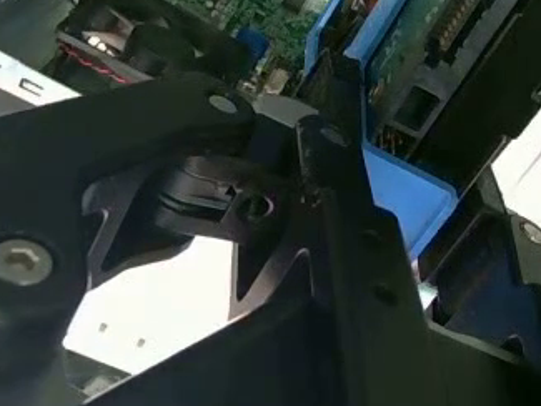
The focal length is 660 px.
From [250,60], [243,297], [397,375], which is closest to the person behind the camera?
[397,375]

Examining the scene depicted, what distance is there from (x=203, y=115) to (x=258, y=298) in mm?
30

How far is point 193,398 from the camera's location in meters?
0.069

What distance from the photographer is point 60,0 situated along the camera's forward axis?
411 mm

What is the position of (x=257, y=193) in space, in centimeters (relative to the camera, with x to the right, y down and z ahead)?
(-0.2, -0.2, 11.2)

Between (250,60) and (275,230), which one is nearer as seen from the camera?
(275,230)

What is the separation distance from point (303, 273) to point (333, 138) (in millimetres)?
33

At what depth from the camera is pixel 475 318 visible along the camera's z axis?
0.376ft

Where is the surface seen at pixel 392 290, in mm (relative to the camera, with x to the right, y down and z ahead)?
(15, 11, 81)

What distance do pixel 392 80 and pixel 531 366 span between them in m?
0.065

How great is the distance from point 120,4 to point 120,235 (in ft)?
1.044

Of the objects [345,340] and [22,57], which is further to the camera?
[22,57]

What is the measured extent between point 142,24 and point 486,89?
0.989ft

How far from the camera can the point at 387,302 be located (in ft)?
0.259

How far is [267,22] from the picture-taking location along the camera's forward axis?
461 mm

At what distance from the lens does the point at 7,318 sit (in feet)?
0.217

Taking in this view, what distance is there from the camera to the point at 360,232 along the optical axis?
0.292ft

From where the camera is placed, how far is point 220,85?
0.373ft

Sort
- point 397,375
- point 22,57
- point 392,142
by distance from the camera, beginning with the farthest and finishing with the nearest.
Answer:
point 22,57 → point 392,142 → point 397,375

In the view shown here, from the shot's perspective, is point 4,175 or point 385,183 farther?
point 385,183

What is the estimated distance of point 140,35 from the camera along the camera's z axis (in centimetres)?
37.6

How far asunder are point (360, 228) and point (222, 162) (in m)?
0.029

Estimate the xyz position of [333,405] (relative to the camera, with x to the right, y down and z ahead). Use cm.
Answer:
(0.7, 2.0, 6.8)
